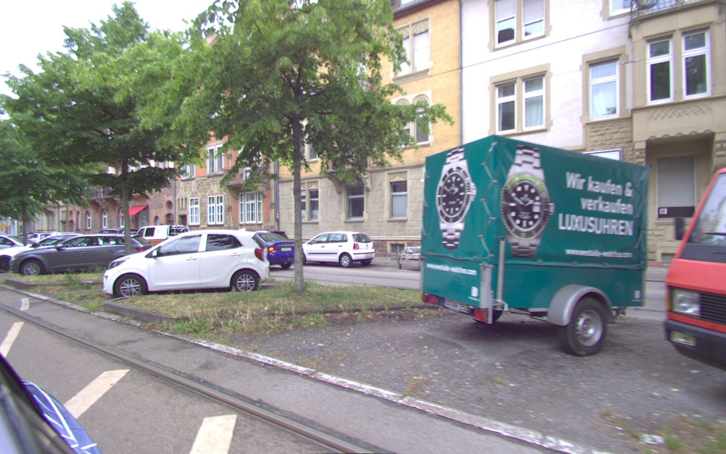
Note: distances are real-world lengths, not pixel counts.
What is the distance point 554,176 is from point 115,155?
41.8ft

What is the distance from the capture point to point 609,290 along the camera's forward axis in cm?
422

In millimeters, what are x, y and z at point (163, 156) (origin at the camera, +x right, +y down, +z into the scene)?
(-6277, -2176, 12236)

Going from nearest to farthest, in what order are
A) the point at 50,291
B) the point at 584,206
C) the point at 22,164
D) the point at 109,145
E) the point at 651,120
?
1. the point at 584,206
2. the point at 50,291
3. the point at 109,145
4. the point at 651,120
5. the point at 22,164

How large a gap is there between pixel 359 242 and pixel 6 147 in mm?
14748

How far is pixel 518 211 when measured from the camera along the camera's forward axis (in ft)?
13.1

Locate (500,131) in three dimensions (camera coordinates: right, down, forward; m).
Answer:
(1.47, -0.95, 3.89)

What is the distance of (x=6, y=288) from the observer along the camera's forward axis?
34.2ft

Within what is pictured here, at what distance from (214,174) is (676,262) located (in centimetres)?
2770

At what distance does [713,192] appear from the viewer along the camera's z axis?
10.5 feet

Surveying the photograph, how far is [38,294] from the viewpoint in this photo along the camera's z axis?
9.17 meters

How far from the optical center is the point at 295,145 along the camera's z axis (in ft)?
23.4

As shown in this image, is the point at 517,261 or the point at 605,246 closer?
the point at 517,261

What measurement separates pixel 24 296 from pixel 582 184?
38.7ft

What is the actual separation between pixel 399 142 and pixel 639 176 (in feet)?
12.0

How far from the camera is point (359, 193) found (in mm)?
23822

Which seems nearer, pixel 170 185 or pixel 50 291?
pixel 50 291

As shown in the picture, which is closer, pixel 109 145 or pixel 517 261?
pixel 517 261

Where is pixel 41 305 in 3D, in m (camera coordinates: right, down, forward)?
(-6.61, 1.63, 7.90)

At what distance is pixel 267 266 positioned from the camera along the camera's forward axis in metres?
8.86

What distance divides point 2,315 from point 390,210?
1471cm

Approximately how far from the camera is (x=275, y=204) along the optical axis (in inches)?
925

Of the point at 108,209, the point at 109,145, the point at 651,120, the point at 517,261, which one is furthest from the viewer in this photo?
the point at 108,209
